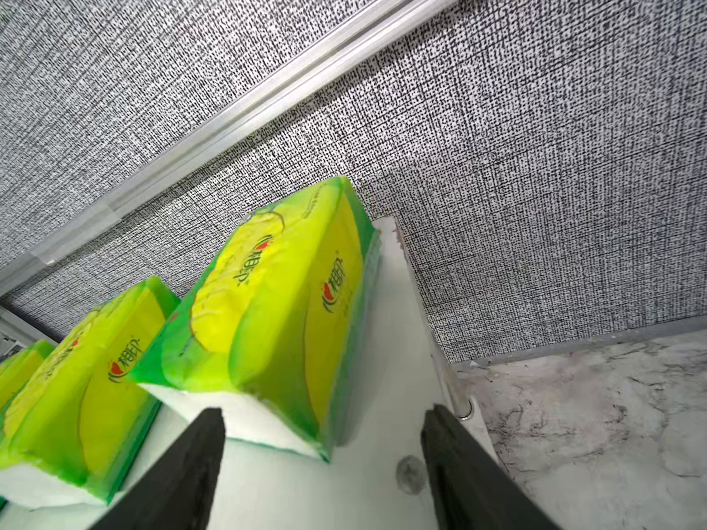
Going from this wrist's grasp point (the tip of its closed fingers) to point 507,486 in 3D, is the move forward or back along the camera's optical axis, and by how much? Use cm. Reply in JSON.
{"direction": "back", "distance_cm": 2.6}

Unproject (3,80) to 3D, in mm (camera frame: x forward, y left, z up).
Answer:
(294, 403, 198)

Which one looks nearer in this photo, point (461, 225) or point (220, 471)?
point (220, 471)

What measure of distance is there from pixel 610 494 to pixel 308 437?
0.408 metres

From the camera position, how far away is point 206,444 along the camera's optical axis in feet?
0.262

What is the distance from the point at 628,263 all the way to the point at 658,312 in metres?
0.099

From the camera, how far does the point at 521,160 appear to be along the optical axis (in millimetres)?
339

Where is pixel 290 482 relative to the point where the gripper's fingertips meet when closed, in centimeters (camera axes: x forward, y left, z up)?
(3.7, 1.9, -4.3)

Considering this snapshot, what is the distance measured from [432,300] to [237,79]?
15.03 inches

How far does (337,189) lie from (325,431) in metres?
0.125

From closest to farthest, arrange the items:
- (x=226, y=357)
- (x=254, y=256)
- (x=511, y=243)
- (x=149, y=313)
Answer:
(x=226, y=357), (x=254, y=256), (x=149, y=313), (x=511, y=243)

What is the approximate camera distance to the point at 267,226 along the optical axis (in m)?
0.182

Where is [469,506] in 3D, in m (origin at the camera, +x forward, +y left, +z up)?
(0.076, -0.027, -0.054)

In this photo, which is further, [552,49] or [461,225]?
[461,225]

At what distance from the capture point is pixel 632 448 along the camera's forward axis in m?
0.373

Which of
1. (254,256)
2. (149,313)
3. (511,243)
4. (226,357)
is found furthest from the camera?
(511,243)

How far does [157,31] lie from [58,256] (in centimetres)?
34.0

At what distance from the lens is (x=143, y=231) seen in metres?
0.422

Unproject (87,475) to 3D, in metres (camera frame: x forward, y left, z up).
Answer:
(0.161, 0.156, -0.115)

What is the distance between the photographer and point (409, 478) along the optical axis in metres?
0.117

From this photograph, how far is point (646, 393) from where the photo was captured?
402 mm

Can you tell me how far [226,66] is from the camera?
287mm

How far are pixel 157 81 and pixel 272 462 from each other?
357 mm

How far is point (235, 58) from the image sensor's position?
0.282 m

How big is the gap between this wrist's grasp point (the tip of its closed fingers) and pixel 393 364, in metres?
0.065

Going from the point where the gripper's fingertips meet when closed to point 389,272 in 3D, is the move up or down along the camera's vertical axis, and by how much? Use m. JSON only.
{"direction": "up", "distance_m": 0.044}

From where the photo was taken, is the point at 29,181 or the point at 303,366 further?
the point at 29,181
